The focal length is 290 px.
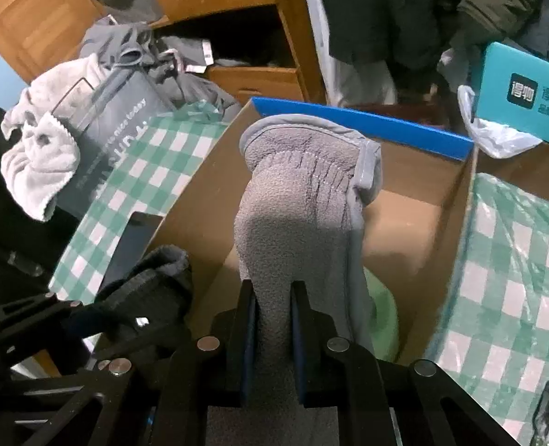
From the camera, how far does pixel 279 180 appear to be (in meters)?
0.130

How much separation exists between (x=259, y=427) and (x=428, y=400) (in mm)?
66

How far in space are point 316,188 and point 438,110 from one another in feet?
2.150

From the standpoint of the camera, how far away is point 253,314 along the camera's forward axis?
0.324 feet

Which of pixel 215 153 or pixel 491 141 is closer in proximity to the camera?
pixel 215 153

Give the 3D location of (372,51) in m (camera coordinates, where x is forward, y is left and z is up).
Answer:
(0.429, -0.179, 0.310)

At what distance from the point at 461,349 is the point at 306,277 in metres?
0.206

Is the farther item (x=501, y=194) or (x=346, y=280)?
(x=501, y=194)

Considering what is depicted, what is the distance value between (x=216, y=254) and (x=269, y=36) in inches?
34.70

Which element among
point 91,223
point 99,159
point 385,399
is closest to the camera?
point 385,399

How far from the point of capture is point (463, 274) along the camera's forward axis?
23.1 centimetres

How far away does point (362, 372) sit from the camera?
2.63 inches

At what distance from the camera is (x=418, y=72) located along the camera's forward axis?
662 millimetres

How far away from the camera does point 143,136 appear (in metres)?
0.500

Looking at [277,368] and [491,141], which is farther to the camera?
[491,141]

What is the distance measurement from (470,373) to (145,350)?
0.269m

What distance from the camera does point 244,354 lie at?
0.078 m

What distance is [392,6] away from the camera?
36.2 centimetres

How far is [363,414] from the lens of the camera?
52 mm

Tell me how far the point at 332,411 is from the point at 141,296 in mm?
103

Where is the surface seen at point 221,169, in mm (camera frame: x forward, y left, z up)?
(285, 54, 55)

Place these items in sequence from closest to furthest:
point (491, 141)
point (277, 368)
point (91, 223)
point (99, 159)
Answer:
1. point (277, 368)
2. point (491, 141)
3. point (91, 223)
4. point (99, 159)

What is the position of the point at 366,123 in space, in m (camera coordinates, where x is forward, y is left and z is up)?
(0.227, -0.079, 0.085)
